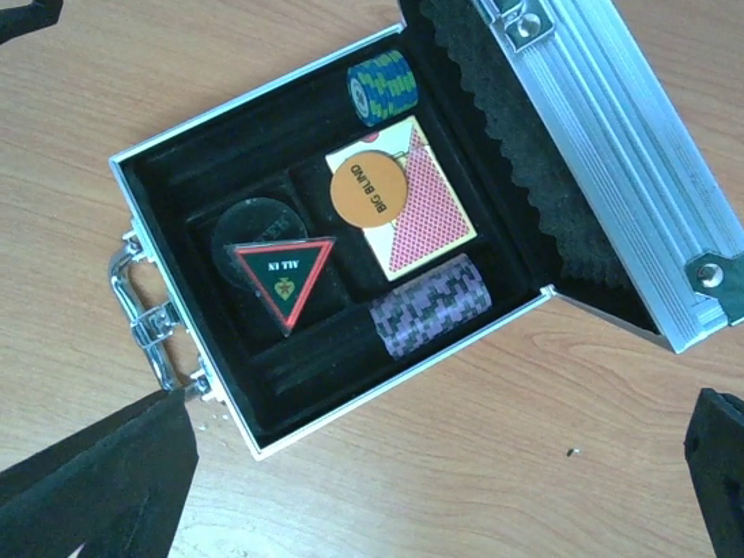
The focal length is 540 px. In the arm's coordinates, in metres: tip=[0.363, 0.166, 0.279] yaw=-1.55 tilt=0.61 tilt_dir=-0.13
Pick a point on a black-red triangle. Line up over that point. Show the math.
Black-red triangle: pixel (282, 268)
Going straight down, the gripper lands at: (404, 342)
Offset right in the image ≈ -0.078 m
Offset up in the image ≈ 0.045 m
Image right, in the arm's axes = (cos(yaw), sin(yaw)) = (cos(-1.55), sin(-1.55)) = (0.021, -1.000)
Image up, in the arm's axes = (-sin(yaw), cos(yaw)) = (1.000, 0.021)
Move = offset right * image right + offset up * image up = -0.078 * (0.021, -1.000) + 0.045 * (1.000, 0.021) = (0.043, 0.079) m
Goal = tip + move = (0.363, 0.166) + (0.043, 0.079) = (0.406, 0.245) m
Distance to move = sqrt(0.043^2 + 0.079^2) = 0.090 m
Lined up before moving (within 0.02 m)? 0.090 >= 0.02, so no
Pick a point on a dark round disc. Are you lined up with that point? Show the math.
Dark round disc: pixel (255, 218)
Going straight down, the gripper lands at: (404, 342)
Offset right in the image ≈ -0.097 m
Offset up in the image ≈ 0.077 m
Image right, in the arm's axes = (cos(yaw), sin(yaw)) = (cos(-1.55), sin(-1.55)) = (0.021, -1.000)
Image up, in the arm's axes = (-sin(yaw), cos(yaw)) = (1.000, 0.021)
Move = offset right * image right + offset up * image up = -0.097 * (0.021, -1.000) + 0.077 * (1.000, 0.021) = (0.075, 0.099) m
Goal = tip + move = (0.363, 0.166) + (0.075, 0.099) = (0.438, 0.265) m
Distance to move = sqrt(0.075^2 + 0.099^2) = 0.124 m
Lined up (within 0.02 m)? 0.124 >= 0.02, so no
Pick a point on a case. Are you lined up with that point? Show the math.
Case: pixel (585, 184)
Going straight down, the gripper lands at: (404, 342)
Offset right in the image ≈ 0.040 m
Offset up in the image ≈ 0.051 m
Image right, in the arm's axes = (cos(yaw), sin(yaw)) = (cos(-1.55), sin(-1.55)) = (0.021, -1.000)
Image up, in the arm's axes = (-sin(yaw), cos(yaw)) = (1.000, 0.021)
Move = offset right * image right + offset up * image up = 0.040 * (0.021, -1.000) + 0.051 * (1.000, 0.021) = (0.052, -0.039) m
Goal = tip + move = (0.363, 0.166) + (0.052, -0.039) = (0.415, 0.127) m
Distance to move = sqrt(0.052^2 + (-0.039)^2) = 0.065 m
Lined up (within 0.02 m)? 0.065 >= 0.02, so no
